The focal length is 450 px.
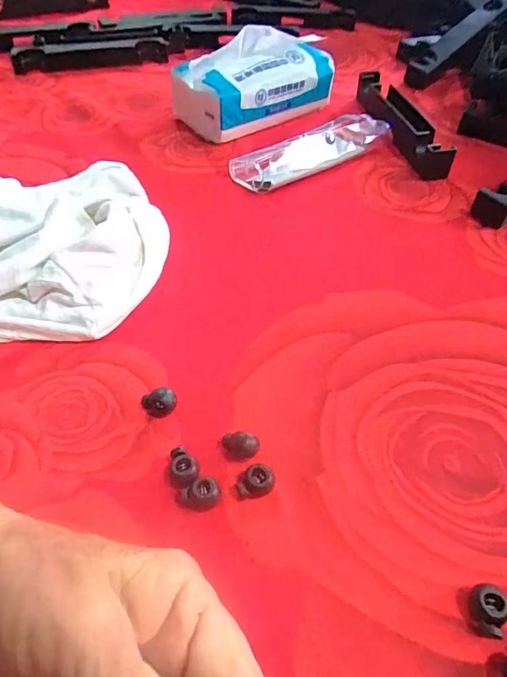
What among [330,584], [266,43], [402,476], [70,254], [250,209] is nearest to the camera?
[330,584]

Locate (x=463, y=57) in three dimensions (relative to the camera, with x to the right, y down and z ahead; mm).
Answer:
(255, -341, 552)

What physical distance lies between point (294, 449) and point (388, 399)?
0.065m

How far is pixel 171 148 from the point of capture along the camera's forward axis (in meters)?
0.462

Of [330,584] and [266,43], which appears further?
[266,43]

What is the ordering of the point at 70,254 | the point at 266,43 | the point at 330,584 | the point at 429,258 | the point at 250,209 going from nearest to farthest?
the point at 330,584
the point at 70,254
the point at 429,258
the point at 250,209
the point at 266,43

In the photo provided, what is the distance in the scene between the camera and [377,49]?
0.664 metres

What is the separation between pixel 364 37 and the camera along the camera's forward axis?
0.665m

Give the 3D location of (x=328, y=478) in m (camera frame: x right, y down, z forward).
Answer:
(0.039, 0.073, 0.235)

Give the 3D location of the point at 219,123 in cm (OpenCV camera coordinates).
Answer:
(-3.4, -21.1, 44.5)

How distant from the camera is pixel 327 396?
0.882ft

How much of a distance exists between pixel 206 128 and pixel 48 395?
0.321 meters

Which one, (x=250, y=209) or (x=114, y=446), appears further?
(x=250, y=209)

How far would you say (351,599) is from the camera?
200 mm

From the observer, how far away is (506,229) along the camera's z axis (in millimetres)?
370

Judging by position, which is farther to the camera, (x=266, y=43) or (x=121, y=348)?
(x=266, y=43)

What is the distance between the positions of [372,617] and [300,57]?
494 millimetres

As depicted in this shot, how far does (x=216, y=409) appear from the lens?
264 millimetres

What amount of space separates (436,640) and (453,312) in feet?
0.648

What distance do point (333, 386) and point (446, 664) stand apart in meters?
0.140

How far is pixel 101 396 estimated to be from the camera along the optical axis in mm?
268

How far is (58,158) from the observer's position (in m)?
0.443
